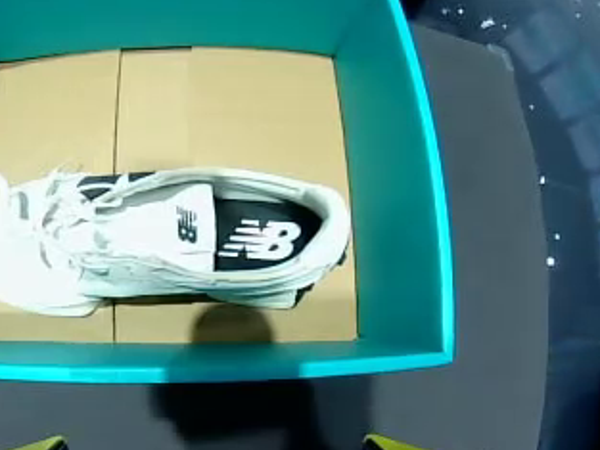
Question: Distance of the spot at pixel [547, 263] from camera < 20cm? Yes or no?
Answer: no

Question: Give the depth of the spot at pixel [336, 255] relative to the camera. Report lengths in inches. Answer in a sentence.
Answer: The z-distance from the camera to the spot at pixel [336, 255] is 9.8in.

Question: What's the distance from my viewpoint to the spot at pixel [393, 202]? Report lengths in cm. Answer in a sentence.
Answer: Along the camera's viewing axis, the spot at pixel [393, 202] is 29.8cm out.

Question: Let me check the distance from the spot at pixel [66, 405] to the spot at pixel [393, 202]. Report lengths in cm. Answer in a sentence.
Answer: The real-world distance between the spot at pixel [66, 405] and the spot at pixel [393, 202] is approximately 31.6cm.

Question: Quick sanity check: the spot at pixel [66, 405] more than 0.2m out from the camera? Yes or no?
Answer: yes

